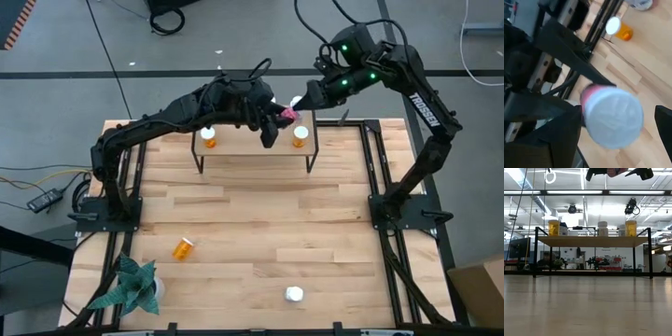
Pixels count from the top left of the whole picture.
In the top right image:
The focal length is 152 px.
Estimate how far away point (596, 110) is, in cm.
9.2
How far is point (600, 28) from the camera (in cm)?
71.5
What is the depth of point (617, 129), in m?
0.095
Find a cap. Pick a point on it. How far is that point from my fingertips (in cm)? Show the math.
Where the fingertips would meet: pixel (620, 110), depth ≈ 10.9 cm
Cap: pixel (613, 116), depth ≈ 9.3 cm
Ahead = object depth - fingertip depth = 9.3 - 10.9 = -1.6 cm
Right of the fingertips ≈ -0.6 cm
Down from the fingertips ≈ 0.1 cm
Total distance = √(ahead² + right² + down²) = √((-1.6)² + (-0.6)² + 0.1²) = 1.7 cm
